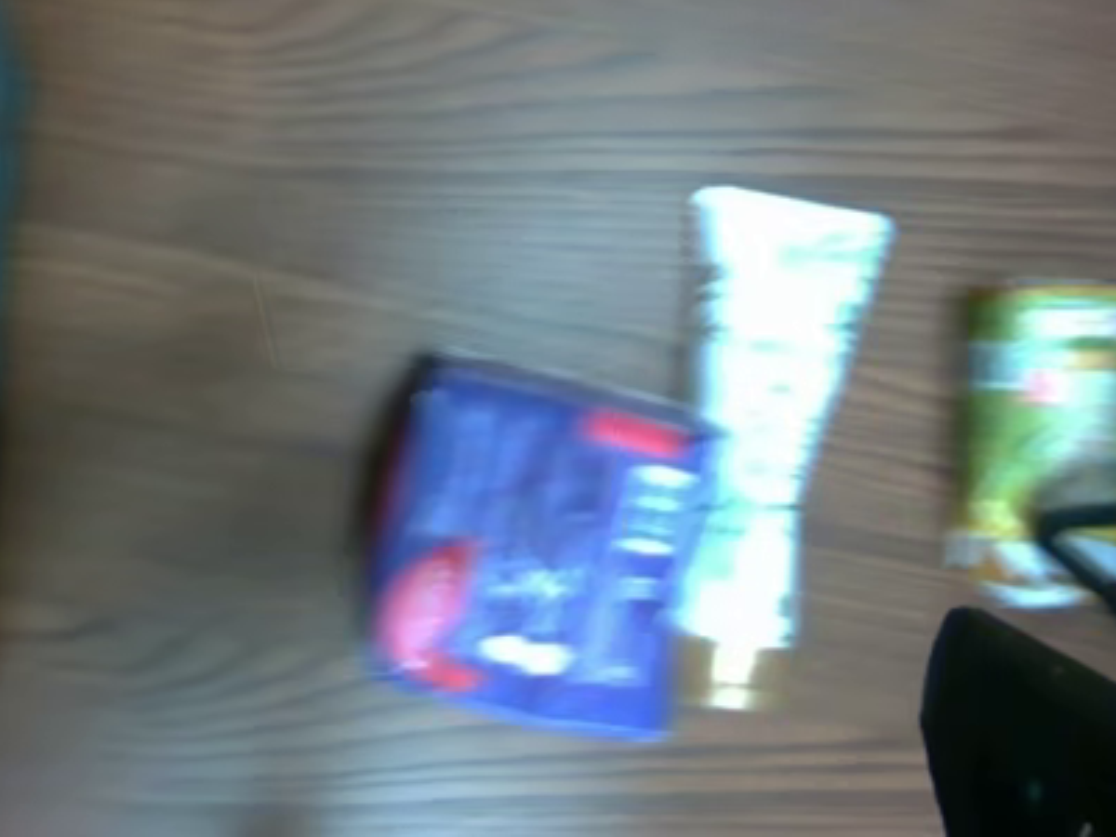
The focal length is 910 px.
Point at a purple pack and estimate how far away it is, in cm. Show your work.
Pixel: (539, 514)
Edge pixels: (509, 714), (561, 381)
Size in pixels = √((561 - 509)² + (714 - 381)²) = 337 px
Actual size ≈ 12.8 cm
Depth = focal length × actual size / size in pixels = 910 × 12.8 / 337 = 34.6 cm
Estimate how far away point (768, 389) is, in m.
0.367
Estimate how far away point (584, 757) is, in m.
0.404
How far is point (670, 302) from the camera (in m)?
0.400
